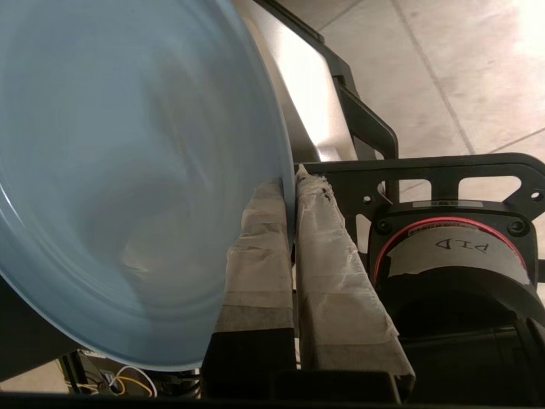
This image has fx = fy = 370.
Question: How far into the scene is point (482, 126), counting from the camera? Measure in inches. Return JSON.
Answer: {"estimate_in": 26.3}

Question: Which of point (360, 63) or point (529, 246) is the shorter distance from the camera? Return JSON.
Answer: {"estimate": "point (529, 246)"}

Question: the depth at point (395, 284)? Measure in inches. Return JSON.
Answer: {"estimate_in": 7.7}

